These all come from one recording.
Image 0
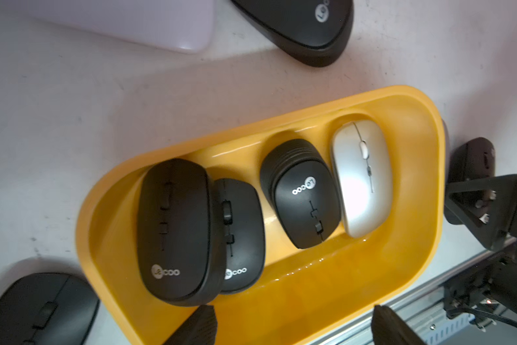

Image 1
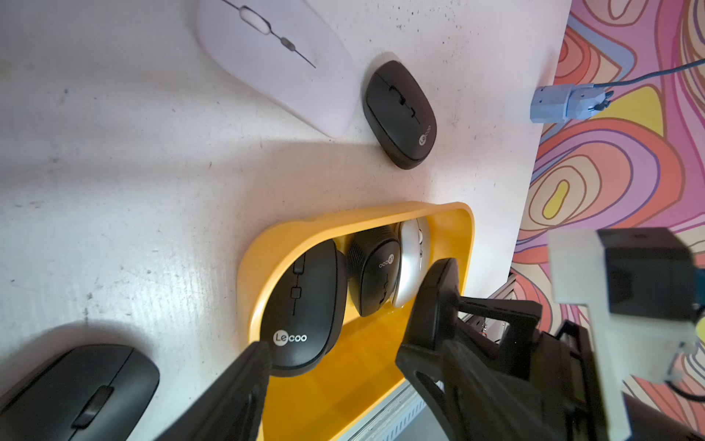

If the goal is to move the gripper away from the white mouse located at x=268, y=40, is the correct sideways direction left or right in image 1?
Right
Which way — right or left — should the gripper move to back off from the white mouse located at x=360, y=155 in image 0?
Left
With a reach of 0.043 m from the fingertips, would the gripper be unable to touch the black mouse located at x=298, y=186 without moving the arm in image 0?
Yes
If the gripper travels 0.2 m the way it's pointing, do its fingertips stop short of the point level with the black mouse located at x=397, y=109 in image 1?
No
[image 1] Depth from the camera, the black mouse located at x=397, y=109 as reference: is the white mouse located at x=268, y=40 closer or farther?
Closer
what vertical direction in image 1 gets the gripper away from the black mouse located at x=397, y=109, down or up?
Down
